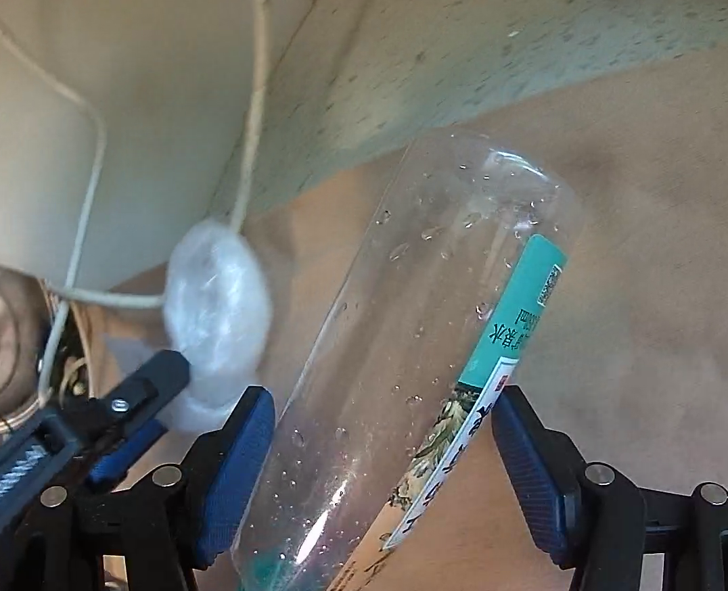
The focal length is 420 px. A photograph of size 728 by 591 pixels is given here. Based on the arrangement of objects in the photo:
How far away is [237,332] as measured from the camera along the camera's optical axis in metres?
0.166

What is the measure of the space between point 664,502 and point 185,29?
326 mm

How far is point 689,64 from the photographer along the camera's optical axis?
3.62 inches

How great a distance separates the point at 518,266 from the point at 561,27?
13.4cm

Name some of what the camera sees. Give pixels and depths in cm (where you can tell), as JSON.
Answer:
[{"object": "speckled counter", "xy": [460, 59], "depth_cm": 17.2}, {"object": "clear empty bottle", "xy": [419, 390]}]

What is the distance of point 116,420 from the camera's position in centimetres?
11.7

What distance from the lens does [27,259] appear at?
207 mm

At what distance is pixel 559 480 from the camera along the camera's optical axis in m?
0.071

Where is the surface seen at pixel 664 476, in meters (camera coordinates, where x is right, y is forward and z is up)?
(0.081, 0.084, -0.050)

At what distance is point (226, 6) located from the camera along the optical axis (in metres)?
0.227

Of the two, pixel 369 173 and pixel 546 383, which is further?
pixel 369 173

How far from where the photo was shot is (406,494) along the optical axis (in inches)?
3.95

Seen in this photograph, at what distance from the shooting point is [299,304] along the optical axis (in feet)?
0.582

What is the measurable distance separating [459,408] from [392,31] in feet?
0.689

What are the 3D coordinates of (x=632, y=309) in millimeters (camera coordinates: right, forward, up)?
(76, 100, -4)

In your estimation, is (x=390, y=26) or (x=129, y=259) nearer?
(x=390, y=26)

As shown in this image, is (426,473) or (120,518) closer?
(120,518)

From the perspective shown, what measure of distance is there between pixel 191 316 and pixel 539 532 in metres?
0.154
